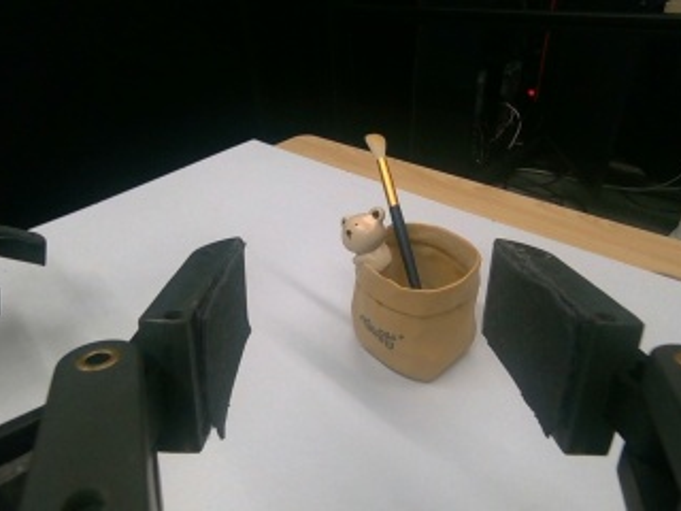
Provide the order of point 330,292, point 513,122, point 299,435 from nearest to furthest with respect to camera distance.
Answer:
point 299,435
point 330,292
point 513,122

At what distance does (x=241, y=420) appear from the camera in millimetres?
293

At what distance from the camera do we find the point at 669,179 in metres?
1.721

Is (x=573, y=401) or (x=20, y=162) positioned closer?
(x=573, y=401)

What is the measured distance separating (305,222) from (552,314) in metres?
0.422

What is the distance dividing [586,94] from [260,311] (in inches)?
63.40

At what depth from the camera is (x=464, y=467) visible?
256 mm

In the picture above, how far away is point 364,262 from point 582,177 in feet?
5.416

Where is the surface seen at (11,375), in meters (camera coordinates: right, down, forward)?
(-0.247, 0.090, 0.338)

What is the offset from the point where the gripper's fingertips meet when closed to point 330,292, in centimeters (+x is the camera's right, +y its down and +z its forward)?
(-1.4, 2.5, 27.8)

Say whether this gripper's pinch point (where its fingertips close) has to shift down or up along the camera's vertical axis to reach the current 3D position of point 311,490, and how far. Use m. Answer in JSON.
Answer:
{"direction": "down", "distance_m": 0.122}

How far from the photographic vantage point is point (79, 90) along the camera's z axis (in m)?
0.943

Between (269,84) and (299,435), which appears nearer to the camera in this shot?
(299,435)

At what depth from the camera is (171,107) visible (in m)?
1.103

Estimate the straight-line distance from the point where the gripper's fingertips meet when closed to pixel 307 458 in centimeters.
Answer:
19.2

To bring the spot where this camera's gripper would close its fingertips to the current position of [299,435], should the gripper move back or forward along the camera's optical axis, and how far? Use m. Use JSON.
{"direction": "forward", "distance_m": 0.168}

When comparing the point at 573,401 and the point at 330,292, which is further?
the point at 330,292

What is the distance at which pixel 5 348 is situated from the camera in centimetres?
36.4

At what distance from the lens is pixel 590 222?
0.479m

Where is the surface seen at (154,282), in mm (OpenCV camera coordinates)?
(-173, 25, 425)

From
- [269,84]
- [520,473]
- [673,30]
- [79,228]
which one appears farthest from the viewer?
[269,84]

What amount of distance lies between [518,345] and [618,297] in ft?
1.049

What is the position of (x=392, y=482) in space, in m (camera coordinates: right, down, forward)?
(0.028, 0.124, 0.252)

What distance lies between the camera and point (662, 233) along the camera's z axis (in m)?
1.578

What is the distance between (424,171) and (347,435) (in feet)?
1.344

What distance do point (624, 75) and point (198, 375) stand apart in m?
1.672

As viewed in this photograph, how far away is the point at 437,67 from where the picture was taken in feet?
4.715
